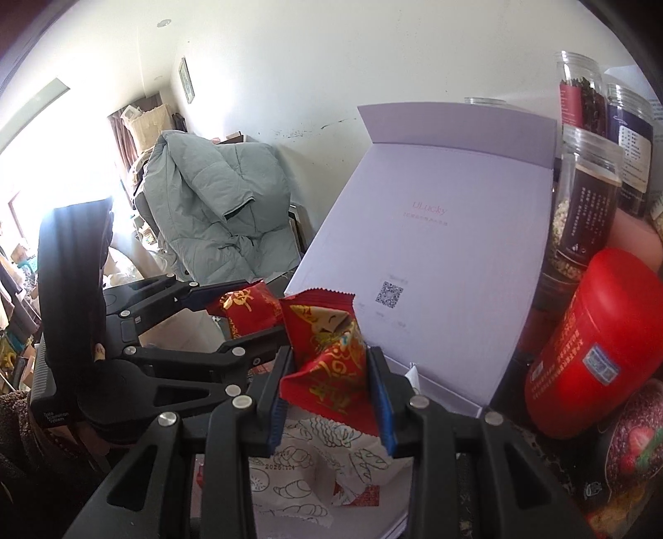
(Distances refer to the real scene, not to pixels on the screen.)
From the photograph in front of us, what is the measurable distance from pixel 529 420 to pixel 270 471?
0.24m

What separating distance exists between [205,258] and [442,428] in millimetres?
754

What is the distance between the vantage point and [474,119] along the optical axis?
178mm

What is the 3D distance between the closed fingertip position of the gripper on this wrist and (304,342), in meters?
0.02

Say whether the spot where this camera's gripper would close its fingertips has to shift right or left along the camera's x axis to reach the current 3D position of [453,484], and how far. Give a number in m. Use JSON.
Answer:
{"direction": "right", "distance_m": 0.029}

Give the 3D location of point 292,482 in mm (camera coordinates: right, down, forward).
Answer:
(-26, 139, 141)

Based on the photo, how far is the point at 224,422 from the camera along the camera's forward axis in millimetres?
66

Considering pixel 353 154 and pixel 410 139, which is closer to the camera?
pixel 410 139

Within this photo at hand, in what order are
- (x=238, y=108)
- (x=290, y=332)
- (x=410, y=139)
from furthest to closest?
(x=238, y=108), (x=410, y=139), (x=290, y=332)

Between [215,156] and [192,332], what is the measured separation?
714 mm

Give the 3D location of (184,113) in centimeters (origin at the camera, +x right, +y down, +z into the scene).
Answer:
(-150.4, -180.2, 186.7)

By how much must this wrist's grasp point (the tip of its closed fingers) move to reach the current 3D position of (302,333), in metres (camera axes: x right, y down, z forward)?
(-0.013, -0.015, -0.014)

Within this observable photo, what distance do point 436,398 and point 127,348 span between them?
21.5 centimetres

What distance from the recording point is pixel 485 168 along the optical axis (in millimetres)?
197

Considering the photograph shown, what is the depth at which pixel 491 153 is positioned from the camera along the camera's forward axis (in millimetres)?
198

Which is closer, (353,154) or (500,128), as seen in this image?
(500,128)

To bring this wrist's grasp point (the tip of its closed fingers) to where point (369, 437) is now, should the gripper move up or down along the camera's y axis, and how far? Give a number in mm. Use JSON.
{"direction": "down", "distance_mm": 57}

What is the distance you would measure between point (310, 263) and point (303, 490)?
21.7 cm

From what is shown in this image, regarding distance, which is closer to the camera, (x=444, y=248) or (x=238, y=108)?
(x=444, y=248)

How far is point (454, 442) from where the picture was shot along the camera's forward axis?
56mm

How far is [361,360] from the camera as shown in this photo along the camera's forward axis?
0.11 metres

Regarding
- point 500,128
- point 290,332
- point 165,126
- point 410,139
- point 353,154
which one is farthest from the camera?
point 165,126

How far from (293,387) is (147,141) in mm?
3211

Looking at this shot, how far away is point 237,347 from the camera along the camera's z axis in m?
0.13

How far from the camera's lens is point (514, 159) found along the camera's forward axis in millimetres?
182

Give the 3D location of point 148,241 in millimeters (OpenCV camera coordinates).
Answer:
(-1625, -404, 1839)

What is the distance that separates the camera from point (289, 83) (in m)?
0.54
